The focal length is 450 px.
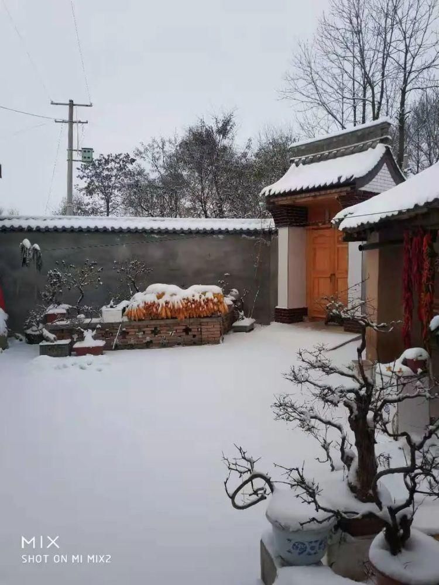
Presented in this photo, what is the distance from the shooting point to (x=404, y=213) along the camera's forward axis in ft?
16.0

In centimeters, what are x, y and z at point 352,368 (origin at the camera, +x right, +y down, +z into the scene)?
(107, 62, 362)

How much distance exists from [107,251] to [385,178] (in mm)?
6728

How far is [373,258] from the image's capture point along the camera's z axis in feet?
21.9

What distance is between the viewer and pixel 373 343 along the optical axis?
6.79m

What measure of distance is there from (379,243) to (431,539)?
465 centimetres

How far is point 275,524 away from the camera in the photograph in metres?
2.44

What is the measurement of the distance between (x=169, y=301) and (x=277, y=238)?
3.74 metres

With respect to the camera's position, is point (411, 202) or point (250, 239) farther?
point (250, 239)

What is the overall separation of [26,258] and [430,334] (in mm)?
8769

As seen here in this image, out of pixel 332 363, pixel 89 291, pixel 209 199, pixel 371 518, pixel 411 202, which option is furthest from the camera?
pixel 209 199

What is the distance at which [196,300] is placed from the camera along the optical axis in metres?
9.38

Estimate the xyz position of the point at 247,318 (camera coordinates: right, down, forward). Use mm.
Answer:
(708, 663, 11406)

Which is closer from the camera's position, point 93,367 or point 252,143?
point 93,367

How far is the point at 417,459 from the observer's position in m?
4.11

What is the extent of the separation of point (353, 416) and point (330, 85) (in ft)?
57.9

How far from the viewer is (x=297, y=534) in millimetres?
2383

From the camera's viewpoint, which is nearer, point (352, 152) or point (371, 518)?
point (371, 518)

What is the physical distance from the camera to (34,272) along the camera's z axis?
10656mm

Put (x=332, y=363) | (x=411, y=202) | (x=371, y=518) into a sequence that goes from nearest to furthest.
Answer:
(x=371, y=518)
(x=411, y=202)
(x=332, y=363)

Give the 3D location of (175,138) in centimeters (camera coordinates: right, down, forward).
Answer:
(-228, -808, 2347)

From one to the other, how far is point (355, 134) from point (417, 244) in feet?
20.1

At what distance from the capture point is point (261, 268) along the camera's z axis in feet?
38.2
